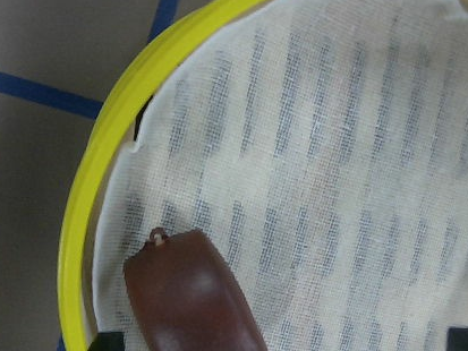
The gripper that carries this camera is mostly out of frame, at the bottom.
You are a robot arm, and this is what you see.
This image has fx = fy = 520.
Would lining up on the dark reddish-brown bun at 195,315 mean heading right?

no

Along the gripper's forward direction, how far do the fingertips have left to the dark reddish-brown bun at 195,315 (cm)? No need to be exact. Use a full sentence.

Depth-wise, along the approach, the dark reddish-brown bun at 195,315 lies in front of the fingers by 2 centimetres.

